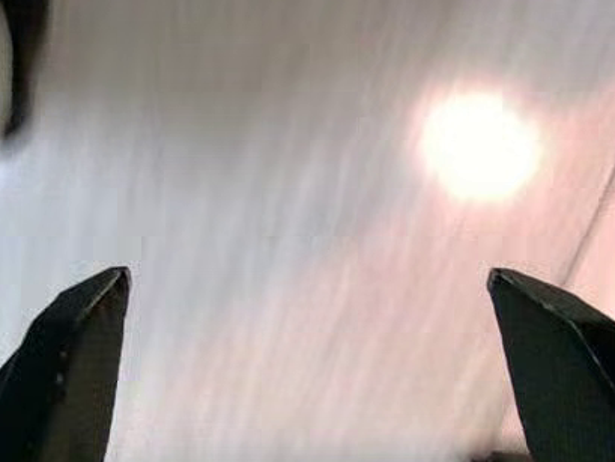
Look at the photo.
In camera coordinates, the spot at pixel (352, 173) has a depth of 623mm.
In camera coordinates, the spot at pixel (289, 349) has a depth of 676mm.
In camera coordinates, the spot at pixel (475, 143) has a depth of 658mm.
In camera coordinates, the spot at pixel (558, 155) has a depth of 693mm.
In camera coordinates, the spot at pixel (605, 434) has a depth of 82mm.
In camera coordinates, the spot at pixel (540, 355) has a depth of 99mm.
